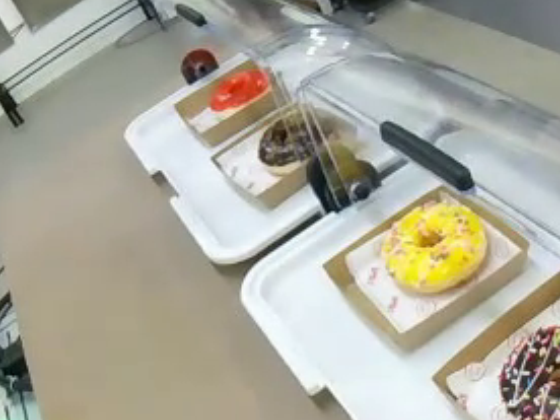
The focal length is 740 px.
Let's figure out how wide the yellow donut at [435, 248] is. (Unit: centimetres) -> Approximately 8.7 centimetres.
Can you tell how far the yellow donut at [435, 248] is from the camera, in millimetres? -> 632 millimetres, roughly.
